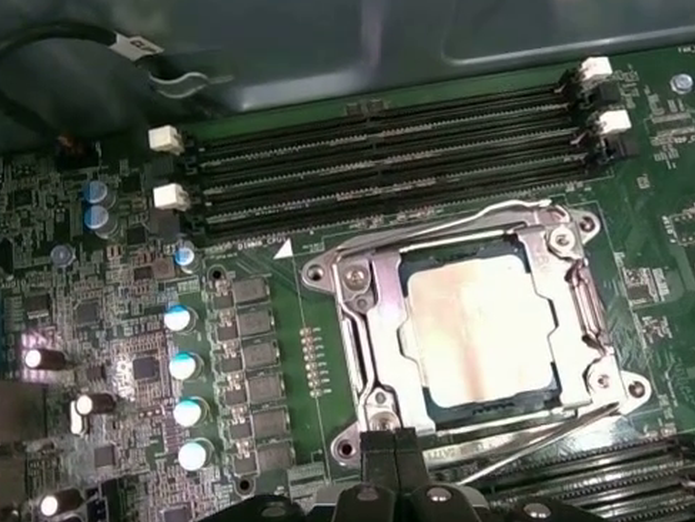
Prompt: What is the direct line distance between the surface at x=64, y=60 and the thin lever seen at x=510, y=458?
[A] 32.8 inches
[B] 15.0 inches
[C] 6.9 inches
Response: C

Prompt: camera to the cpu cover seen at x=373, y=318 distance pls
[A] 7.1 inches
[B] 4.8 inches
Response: A

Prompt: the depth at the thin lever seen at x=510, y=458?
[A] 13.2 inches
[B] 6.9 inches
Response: B

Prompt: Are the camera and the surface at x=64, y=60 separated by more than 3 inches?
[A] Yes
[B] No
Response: A

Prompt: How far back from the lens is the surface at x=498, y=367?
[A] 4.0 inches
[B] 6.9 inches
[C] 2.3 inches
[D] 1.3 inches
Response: B

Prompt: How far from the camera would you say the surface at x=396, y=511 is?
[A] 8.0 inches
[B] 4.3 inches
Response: B

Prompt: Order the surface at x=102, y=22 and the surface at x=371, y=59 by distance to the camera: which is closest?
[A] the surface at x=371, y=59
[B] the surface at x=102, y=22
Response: B

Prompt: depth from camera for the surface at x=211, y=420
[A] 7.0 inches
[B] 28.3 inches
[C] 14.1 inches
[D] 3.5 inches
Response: A

